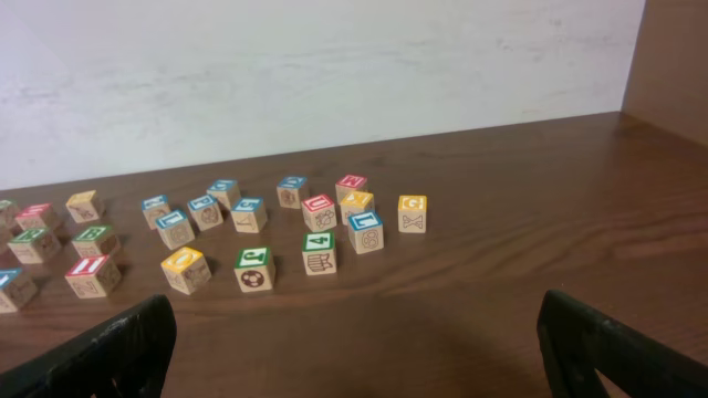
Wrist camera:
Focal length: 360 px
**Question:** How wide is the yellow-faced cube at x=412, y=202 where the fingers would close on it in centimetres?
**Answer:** 3.0 cm.

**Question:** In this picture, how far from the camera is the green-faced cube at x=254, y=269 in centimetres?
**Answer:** 33.2 cm.

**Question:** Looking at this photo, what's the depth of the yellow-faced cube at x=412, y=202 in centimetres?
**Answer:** 39.5 cm.

